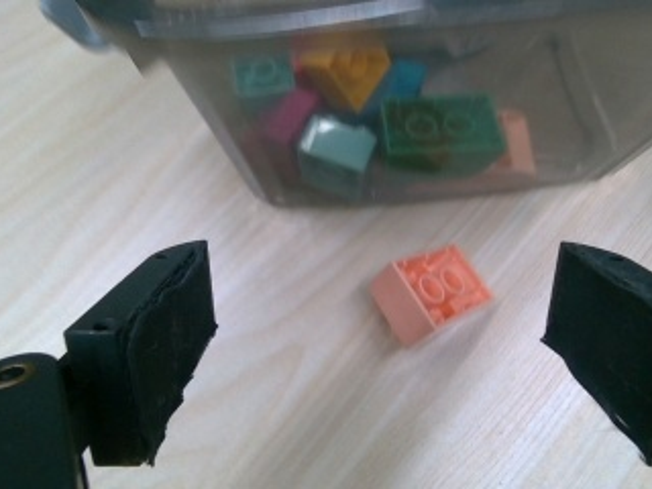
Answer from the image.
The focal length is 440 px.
- Checking: how far is the point at [640, 245] from the point at [575, 430], in m? Roughly is fine.
- ~0.10 metres
- am i right that the point at [333, 337] is further from camera than the point at [153, 402]
Answer yes or no.
- yes
- checking depth order, the point at [106, 388] or the point at [575, 430] nearer the camera?
- the point at [106, 388]
- In terms of depth, which comes first from the camera: the point at [640, 245] or the point at [408, 469]?
- the point at [408, 469]
- From the camera, how far is the point at [365, 318], in m? Roughly is fine.
- ~0.20 metres
